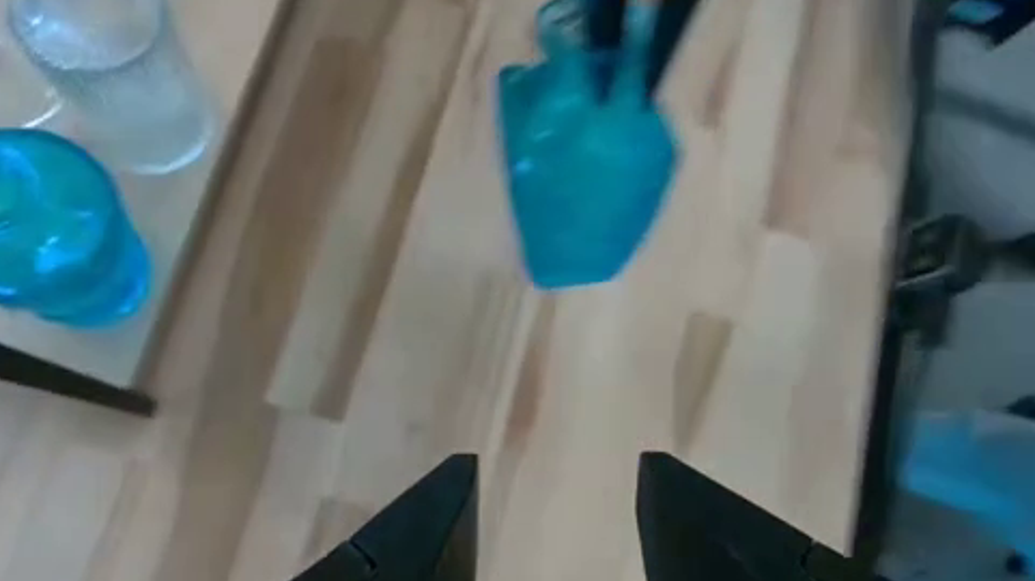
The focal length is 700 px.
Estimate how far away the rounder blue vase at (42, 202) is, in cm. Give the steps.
True size: about 6.7 cm
Opposite edges: (11, 306), (62, 137)
Size in the image = sqrt((62 - 11)^2 + (306 - 137)^2) = 177 px
Distance = focal length * true size / size in the image = 700 * 6.7 / 177 = 26.5 cm
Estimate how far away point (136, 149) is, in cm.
32.5
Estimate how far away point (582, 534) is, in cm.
40.2
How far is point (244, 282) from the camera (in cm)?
39.0
